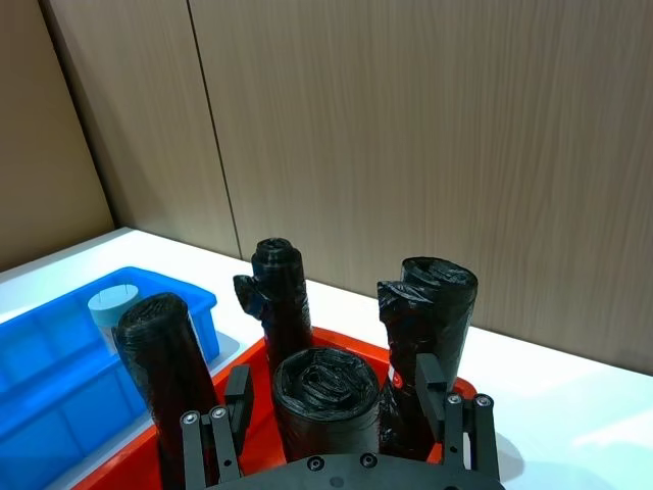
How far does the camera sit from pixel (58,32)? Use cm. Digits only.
72.9
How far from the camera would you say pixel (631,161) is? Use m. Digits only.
0.304
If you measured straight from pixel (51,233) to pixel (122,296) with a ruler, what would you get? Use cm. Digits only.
51.6
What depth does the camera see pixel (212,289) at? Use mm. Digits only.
589
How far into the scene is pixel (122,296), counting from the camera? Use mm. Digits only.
415
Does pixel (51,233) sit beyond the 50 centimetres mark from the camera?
Yes
